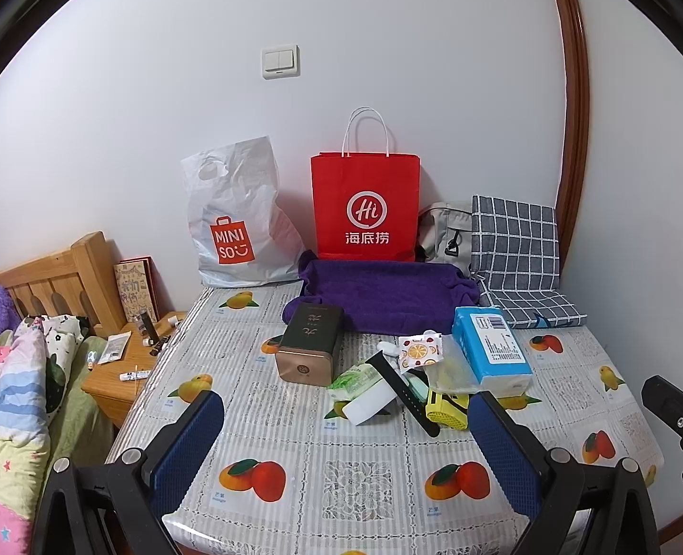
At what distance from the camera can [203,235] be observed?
1.898 ft

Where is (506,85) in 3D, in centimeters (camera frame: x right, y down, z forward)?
(42.5, -52.5, 55.9)

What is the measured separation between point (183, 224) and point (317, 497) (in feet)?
2.526

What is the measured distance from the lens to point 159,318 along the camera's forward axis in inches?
32.71

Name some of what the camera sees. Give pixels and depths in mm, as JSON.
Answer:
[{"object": "purple towel", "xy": [384, 292], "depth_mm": 613}]

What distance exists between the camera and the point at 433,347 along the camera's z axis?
372 mm

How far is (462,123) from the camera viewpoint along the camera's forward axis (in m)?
0.624

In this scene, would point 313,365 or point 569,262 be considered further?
point 569,262

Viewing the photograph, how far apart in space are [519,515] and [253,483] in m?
0.320

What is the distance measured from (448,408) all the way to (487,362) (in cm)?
10.0

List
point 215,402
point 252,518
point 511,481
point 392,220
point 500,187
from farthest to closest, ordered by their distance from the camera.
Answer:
point 500,187 > point 392,220 > point 252,518 > point 215,402 > point 511,481

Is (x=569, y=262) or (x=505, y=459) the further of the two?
(x=569, y=262)

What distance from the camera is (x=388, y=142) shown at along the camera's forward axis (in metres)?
0.659

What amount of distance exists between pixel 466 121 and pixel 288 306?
24.44 inches

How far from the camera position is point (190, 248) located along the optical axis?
2.583 feet

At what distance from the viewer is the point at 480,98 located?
0.587 meters

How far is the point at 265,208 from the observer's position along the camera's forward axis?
54.1 centimetres

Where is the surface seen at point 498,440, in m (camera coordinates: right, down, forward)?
(0.052, 0.053, 0.076)
